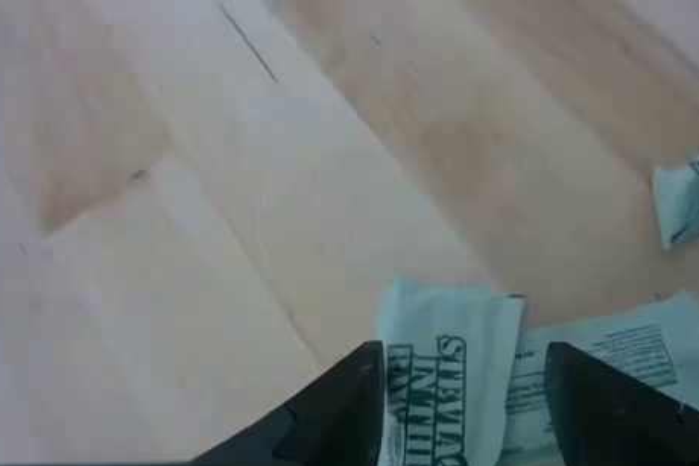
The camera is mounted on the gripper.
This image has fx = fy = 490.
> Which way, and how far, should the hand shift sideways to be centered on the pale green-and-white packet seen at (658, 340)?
right 4.1 centimetres
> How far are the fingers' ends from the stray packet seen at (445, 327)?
0.9 centimetres
